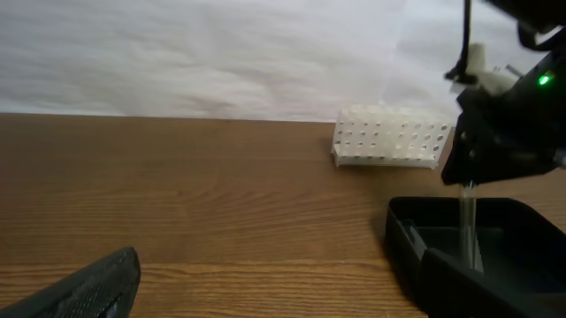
the black tray seen at column 506, row 220 left/right of gripper: right
remaining stroke from fingertips to the black tray seen at column 506, row 220 (millimetres): 226
